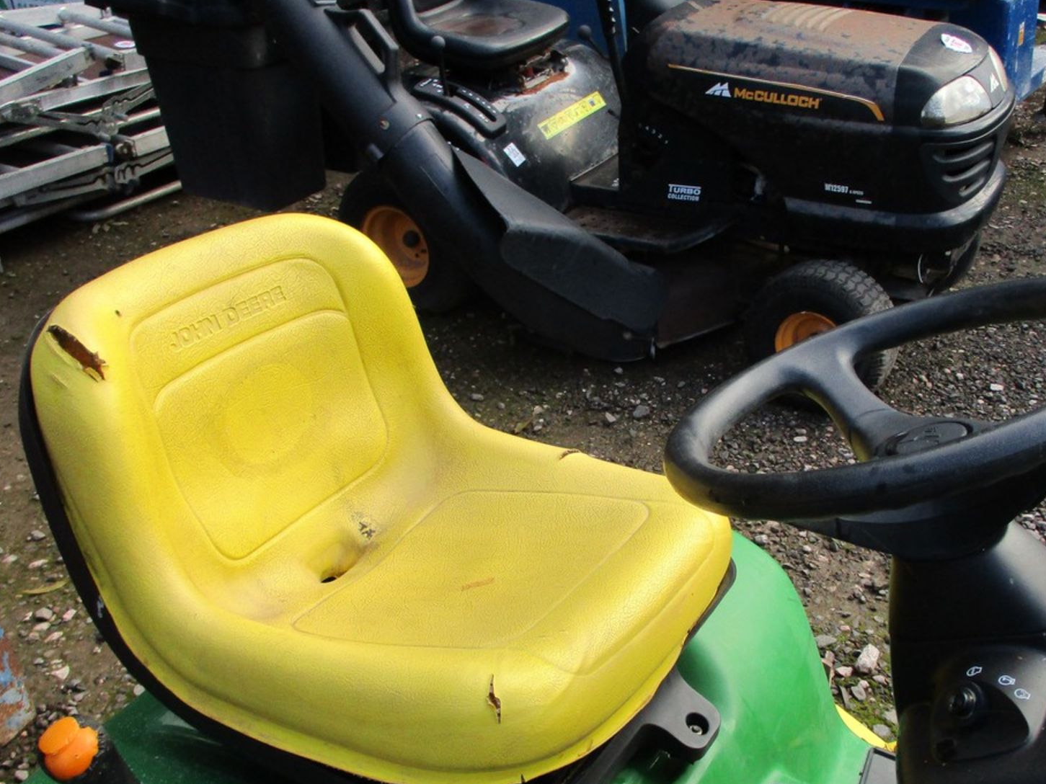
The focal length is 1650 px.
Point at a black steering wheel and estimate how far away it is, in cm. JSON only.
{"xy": [928, 439], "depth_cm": 110.2}
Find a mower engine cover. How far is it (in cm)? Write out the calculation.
Location: (833, 97)
Opposite edges: (634, 47), (1003, 139)
Size in the image = √((1003 - 634)² + (139 - 47)²) = 380 px
Actual size ≈ 57.4 cm
Distance from the camera = focal length × actual size / size in the image = 1650 × 57.4 / 380 = 249.2 cm
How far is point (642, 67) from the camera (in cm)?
263.0
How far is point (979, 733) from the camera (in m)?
1.102
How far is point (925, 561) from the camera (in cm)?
113.2
